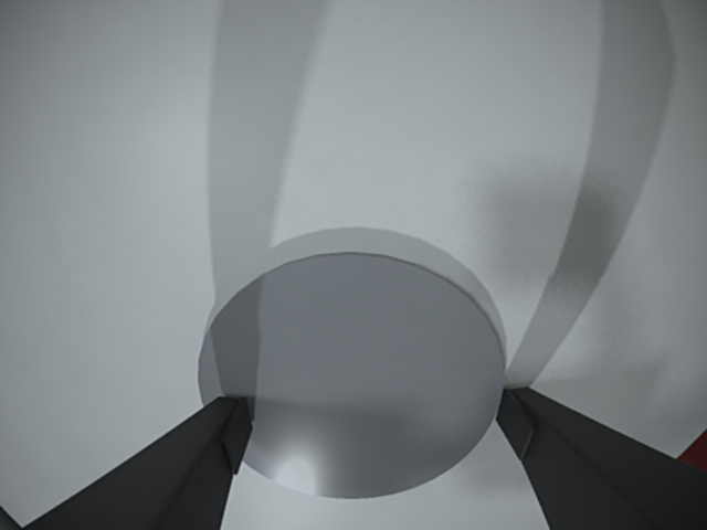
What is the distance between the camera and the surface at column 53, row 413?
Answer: Approximately 10 cm.
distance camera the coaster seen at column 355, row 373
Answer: Approximately 9 cm.
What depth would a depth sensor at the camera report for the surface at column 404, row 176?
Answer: Approximately 8 cm.
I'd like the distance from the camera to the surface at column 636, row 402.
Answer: Approximately 10 cm.
